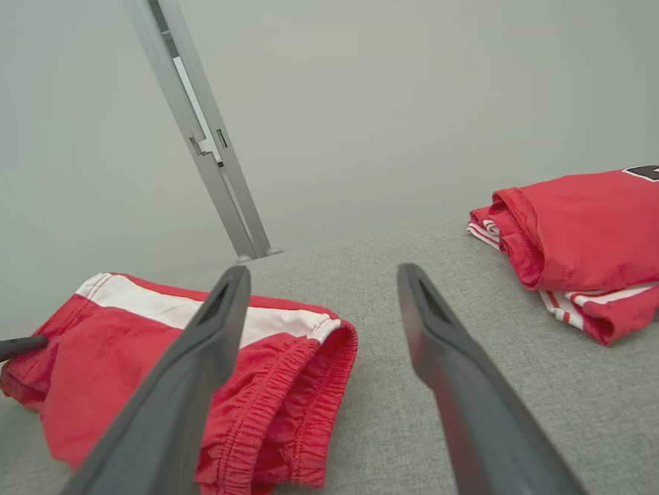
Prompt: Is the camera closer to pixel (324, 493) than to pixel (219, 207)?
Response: Yes.

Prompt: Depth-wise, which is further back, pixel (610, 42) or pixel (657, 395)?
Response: Pixel (610, 42).

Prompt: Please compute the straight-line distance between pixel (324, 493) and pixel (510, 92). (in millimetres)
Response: Roughly 703 millimetres.

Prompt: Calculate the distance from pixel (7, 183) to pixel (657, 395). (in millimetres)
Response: Roughly 988 millimetres.

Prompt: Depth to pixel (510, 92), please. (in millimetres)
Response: Roughly 670 millimetres.

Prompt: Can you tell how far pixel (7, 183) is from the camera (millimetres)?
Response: Roughly 697 millimetres.

